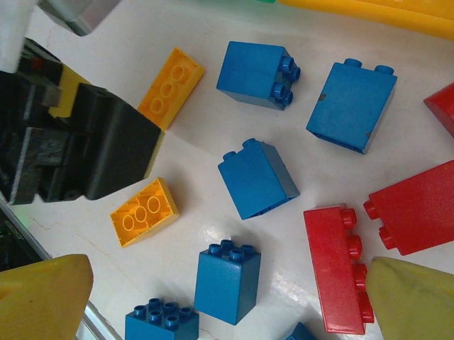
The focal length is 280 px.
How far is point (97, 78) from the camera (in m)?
0.29
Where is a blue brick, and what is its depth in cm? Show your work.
Position in the image: (357, 95)
Edge pixels: (322, 89), (383, 115)
Size in the image = sqrt((383 - 322)^2 + (115 - 89)^2) = 66 px
Physical size ≈ 3.3 cm
Distance = focal length * physical size / size in the image = 280 * 3.3 / 66 = 14.0 cm
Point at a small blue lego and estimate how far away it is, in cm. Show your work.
Position in the image: (229, 268)
Edge pixels: (222, 320), (231, 241)
Size in the image = sqrt((231 - 222)^2 + (320 - 241)^2) = 80 px
Physical size ≈ 5.0 cm
Distance = focal length * physical size / size in the image = 280 * 5.0 / 80 = 17.5 cm
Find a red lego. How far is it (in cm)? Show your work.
Position in the image: (415, 208)
Edge pixels: (407, 179), (434, 245)
Size in the image = sqrt((434 - 407)^2 + (245 - 179)^2) = 71 px
Physical size ≈ 3.1 cm
Distance = focal length * physical size / size in the image = 280 * 3.1 / 71 = 12.2 cm
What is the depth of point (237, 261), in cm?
17.4
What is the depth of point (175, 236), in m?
0.23
